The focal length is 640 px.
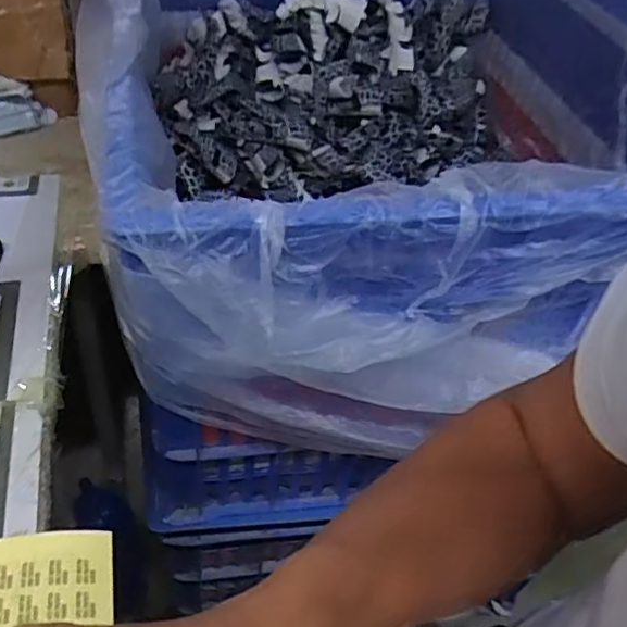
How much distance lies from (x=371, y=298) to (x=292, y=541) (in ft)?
1.440

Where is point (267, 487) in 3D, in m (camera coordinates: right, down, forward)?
(-0.054, 0.205, 0.736)

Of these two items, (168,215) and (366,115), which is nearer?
(168,215)

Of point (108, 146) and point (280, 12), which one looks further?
point (280, 12)

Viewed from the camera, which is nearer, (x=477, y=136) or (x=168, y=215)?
(x=168, y=215)

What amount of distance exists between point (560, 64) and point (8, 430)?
92.8cm

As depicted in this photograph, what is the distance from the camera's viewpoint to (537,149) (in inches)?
43.00

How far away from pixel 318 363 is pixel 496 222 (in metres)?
0.159

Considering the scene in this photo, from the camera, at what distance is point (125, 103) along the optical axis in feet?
1.798

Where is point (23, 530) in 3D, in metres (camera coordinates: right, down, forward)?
(-0.172, 0.129, 0.350)

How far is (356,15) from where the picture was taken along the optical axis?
1014mm

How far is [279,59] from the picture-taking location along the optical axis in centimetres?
100.6

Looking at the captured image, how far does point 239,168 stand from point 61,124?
1.131ft

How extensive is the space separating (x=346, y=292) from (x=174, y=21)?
0.751 metres

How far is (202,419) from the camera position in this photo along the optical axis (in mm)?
583

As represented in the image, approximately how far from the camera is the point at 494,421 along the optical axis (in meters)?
0.349

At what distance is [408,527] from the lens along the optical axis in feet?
0.939

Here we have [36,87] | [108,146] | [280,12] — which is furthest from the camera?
[280,12]

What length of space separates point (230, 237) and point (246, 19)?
0.725 metres

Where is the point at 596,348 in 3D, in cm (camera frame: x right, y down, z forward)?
(12.3, 1.7, 30.3)

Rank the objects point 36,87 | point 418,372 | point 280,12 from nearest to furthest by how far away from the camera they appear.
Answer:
point 418,372 → point 36,87 → point 280,12

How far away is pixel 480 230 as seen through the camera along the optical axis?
482 millimetres

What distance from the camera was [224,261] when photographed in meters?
0.447
